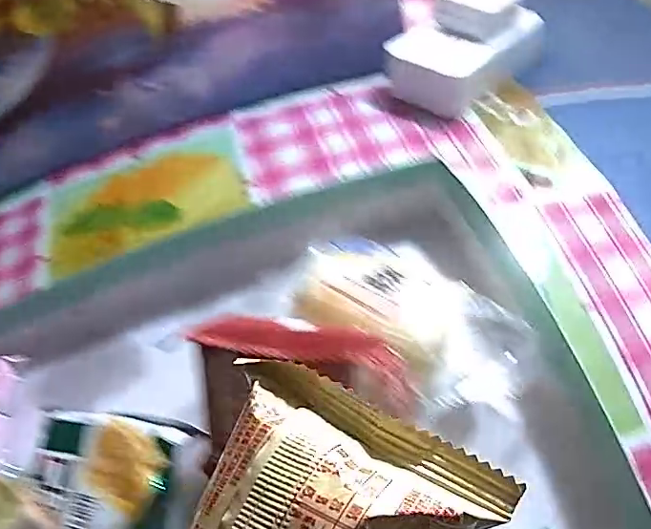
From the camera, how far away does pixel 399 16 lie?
336 millimetres

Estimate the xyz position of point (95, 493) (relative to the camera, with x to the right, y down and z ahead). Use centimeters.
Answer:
(-7.6, 7.3, 17.2)

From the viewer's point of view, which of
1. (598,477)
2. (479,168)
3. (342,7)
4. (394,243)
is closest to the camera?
(598,477)

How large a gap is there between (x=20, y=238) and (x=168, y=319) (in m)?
0.132

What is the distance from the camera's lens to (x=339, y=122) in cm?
32.8

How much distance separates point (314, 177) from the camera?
11.79 inches

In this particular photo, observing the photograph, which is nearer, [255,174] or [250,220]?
[250,220]

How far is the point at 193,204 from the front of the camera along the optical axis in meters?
0.300

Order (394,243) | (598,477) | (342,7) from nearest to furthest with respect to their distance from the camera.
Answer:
(598,477)
(394,243)
(342,7)

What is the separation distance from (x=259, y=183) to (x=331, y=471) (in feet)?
0.727

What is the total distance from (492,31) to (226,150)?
0.548ft

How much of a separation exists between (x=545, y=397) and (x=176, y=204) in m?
0.203

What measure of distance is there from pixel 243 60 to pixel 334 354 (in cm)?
24.4

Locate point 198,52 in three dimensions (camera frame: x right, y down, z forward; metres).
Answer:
(-0.069, -0.129, 0.325)

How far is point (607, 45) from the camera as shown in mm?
367

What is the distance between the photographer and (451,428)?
0.655 ft

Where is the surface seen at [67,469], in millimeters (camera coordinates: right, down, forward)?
(-89, 68, 178)

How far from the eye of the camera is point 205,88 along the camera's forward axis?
1.111ft

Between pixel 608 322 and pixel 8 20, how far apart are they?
34.2 centimetres

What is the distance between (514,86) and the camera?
13.26 inches

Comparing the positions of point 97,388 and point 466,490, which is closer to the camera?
point 466,490

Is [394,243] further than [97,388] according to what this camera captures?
Yes

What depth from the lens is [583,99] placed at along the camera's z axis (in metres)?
0.324
